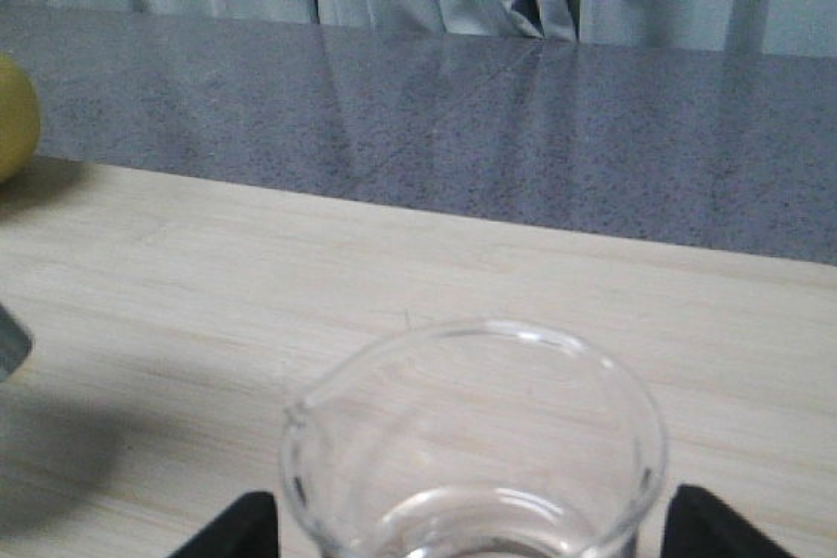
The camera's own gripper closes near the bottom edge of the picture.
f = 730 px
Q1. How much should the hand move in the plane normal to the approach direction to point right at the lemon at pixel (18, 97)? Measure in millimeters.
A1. Left 182 mm, up 59 mm.

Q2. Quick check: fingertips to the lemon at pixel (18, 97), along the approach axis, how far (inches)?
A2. Around 8.3 in.

